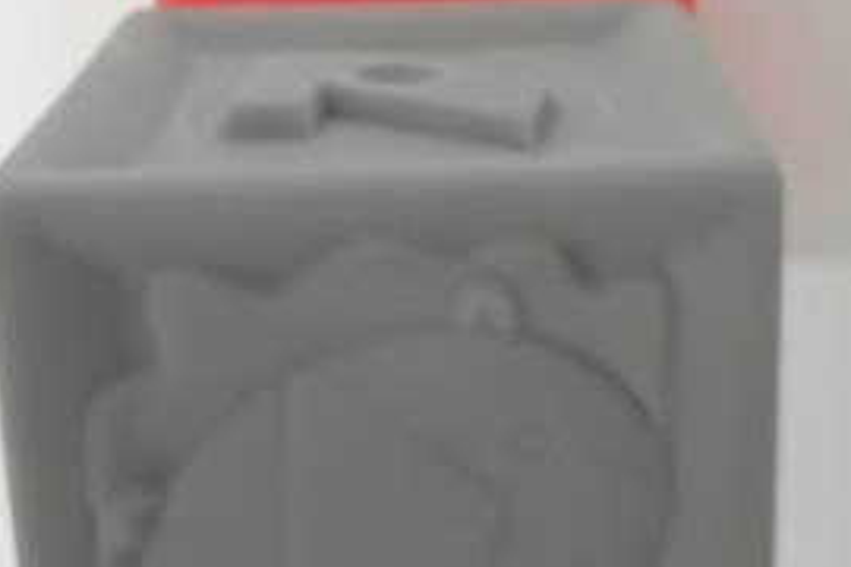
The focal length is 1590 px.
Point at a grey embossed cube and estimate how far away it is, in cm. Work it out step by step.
Position in the image: (389, 294)
Edge pixels: (7, 438), (773, 416)
Apparent span = √((773 - 7)² + (438 - 416)²) = 766 px
Actual span ≈ 5.5 cm
Depth = focal length · actual span / apparent span = 1590 · 5.5 / 766 = 11.4 cm
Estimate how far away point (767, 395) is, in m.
0.12
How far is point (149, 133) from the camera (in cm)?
12.5
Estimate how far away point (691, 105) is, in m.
0.13
